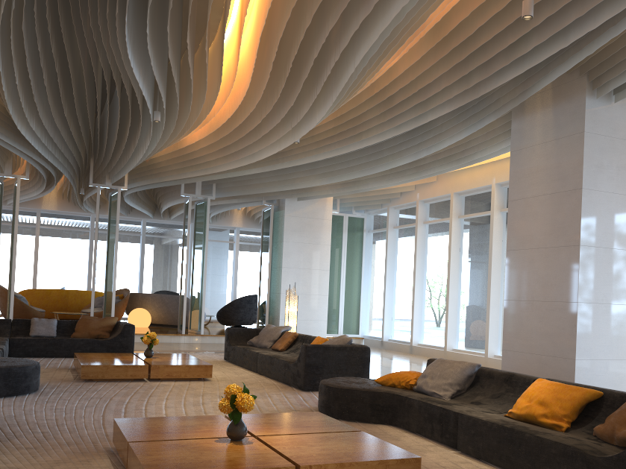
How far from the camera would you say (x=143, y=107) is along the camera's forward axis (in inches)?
477

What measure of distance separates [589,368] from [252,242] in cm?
1750

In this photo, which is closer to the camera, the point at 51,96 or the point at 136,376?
the point at 136,376

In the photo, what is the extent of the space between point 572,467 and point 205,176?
11.1 meters

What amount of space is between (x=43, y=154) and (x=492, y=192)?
827 cm

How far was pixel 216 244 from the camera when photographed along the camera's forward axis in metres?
23.2

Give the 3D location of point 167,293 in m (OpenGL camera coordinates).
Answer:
(-4.50, -1.84, -20.67)

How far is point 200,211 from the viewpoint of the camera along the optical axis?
53.1ft

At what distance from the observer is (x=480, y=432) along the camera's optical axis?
472 centimetres

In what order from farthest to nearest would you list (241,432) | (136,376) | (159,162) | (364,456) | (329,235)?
(329,235)
(159,162)
(136,376)
(241,432)
(364,456)

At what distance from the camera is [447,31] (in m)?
6.88

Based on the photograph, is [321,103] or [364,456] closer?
[364,456]

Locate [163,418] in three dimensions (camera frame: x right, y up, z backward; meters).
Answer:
(-1.10, -1.35, -4.81)

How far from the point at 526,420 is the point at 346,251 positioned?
1245 cm

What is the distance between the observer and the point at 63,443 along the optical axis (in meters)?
4.84

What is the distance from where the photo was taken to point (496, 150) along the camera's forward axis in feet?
32.6

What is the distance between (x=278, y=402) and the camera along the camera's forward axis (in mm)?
7096

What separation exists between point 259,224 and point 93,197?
5754mm

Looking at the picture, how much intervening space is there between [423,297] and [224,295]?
32.9 ft

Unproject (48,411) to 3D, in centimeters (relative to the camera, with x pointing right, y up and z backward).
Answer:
(-241, -162, -605)

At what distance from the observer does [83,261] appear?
70.7 feet

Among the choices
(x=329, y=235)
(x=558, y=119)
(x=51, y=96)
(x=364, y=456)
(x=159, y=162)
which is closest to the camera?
(x=364, y=456)

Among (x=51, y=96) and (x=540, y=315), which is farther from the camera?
(x=51, y=96)
